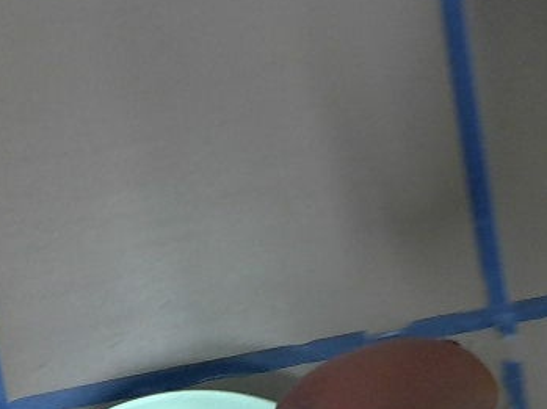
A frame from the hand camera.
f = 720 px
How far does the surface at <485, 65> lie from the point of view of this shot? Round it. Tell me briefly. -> About 14 in.
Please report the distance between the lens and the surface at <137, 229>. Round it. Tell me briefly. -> Close to 14 in.
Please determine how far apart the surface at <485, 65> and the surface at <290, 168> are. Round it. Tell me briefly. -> roughly 4 in
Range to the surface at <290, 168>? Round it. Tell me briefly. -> It's about 14 in away.
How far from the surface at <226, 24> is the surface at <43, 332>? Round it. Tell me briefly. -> ~7 in
